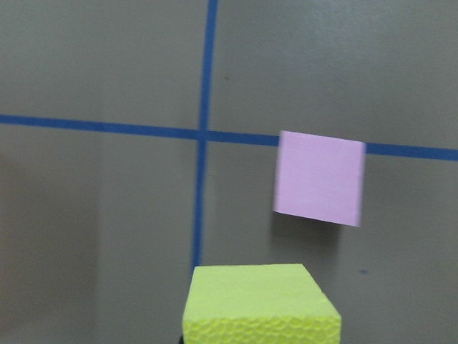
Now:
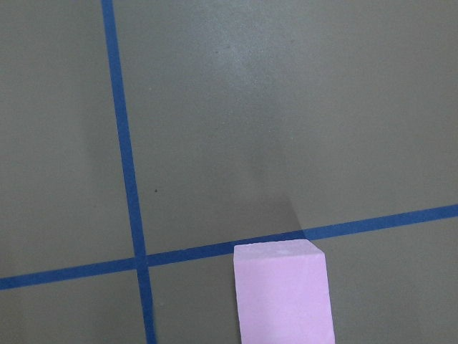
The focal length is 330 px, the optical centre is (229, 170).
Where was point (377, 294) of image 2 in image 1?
[401, 213]
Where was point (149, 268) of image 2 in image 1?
[208, 142]
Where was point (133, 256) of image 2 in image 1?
[197, 128]
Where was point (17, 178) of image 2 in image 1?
[121, 45]
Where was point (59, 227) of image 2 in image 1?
[144, 92]
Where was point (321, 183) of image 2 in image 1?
[377, 102]
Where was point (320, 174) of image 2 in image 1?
[378, 94]
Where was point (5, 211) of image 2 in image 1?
[106, 70]
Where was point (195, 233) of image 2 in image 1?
[252, 122]
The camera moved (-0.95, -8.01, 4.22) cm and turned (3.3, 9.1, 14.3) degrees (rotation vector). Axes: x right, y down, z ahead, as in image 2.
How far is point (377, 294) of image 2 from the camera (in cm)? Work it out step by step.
In image 1: (401, 213)
Lens distortion: small
Corrected for the turn = (401, 213) rotated by (-3.3, -9.1, -14.3) degrees = (347, 194)
Shift in y = 194 − 294 = -100 px
Pixels from centre = 194 − 170 = 24 px
Depth = (focal length × move down − pixels from centre × move ahead) / shift = (330 × (-8.01) − 24 × 4.22) / (-100) = (-2643.3 − 101.28) / (-100) = -2744.58 / (-100) = 27.4 cm
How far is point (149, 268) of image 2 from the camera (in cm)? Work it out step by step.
In image 1: (208, 142)
Lens distortion: small
Corrected for the turn = (208, 142) rotated by (-3.3, -9.1, -14.3) degrees = (151, 173)
Shift in y = 173 − 268 = -95 px
Pixels from centre = 173 − 170 = 3 px
Depth = (focal length × move down − pixels from centre × move ahead) / shift = (330 × (-8.01) − 3 × 4.22) / (-95) = (-2643.3 − 12.66) / (-95) = -2655.96 / (-95) = 28.0 cm
